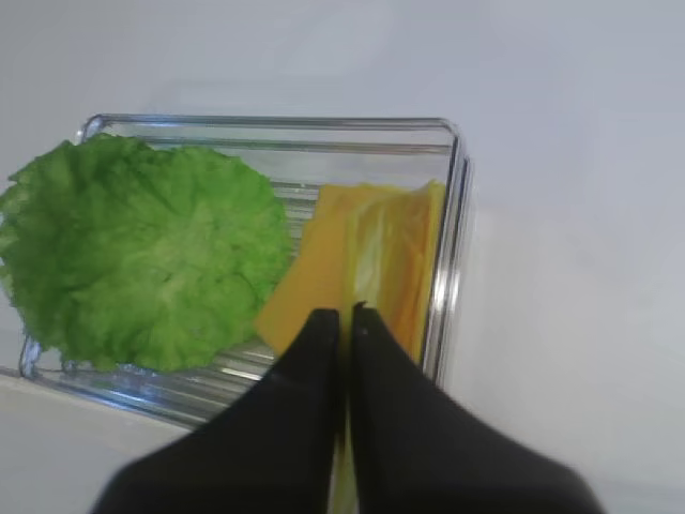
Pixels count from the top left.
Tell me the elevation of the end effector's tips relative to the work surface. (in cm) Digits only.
13.7

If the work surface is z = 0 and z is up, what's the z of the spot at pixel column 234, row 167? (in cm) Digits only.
3.4

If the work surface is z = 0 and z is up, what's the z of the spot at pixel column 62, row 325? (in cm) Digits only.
6.8

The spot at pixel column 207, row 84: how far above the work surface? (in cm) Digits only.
0.0

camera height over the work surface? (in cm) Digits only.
25.2

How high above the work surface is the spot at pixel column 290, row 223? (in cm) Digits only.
2.2

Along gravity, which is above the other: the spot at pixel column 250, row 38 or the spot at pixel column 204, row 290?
spot at pixel column 204, row 290

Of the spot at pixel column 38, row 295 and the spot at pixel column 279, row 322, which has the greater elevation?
spot at pixel column 38, row 295

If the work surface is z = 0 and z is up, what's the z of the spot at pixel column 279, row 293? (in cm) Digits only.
3.3

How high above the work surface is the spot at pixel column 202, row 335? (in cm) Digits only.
3.3

